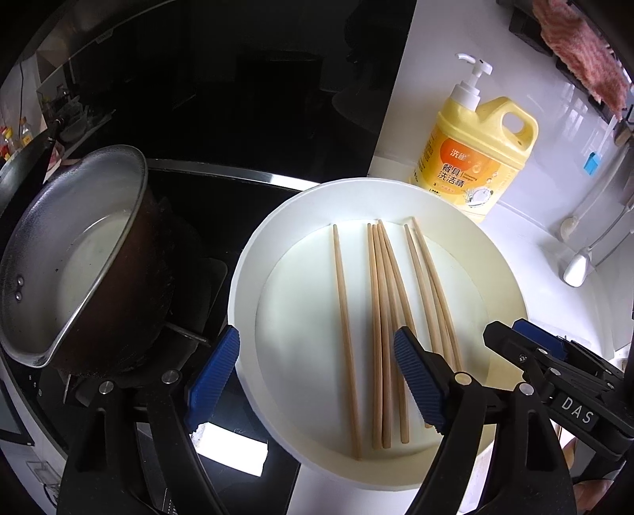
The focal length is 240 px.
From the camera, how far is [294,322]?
0.214 metres

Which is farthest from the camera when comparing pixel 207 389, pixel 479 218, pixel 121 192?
pixel 479 218

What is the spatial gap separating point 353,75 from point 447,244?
229 mm

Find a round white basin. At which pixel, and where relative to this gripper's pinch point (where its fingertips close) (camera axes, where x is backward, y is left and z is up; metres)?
[277,221], offset (-0.081, 0.035, 0.073)

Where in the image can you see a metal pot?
(71,254)

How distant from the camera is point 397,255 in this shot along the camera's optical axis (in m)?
0.267

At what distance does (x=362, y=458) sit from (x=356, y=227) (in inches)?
9.44

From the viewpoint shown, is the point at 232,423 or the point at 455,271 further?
the point at 455,271

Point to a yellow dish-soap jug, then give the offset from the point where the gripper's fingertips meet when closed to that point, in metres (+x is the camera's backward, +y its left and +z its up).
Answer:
[475, 159], offset (-0.098, -0.192, 0.163)

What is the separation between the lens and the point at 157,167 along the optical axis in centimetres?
34.7

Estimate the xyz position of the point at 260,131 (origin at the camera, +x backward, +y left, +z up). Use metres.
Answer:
(-0.283, 0.076, 0.178)

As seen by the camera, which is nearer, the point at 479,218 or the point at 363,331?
the point at 363,331

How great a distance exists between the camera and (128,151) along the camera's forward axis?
13.7cm

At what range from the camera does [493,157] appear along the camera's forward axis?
21.7 centimetres

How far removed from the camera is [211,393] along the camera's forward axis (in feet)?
0.249

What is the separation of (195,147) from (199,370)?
366mm

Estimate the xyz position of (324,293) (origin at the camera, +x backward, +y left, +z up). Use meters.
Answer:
(-0.233, -0.007, -0.028)

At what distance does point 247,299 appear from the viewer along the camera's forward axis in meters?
0.188

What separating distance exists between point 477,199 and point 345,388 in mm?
295

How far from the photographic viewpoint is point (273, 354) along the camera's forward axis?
0.196 metres
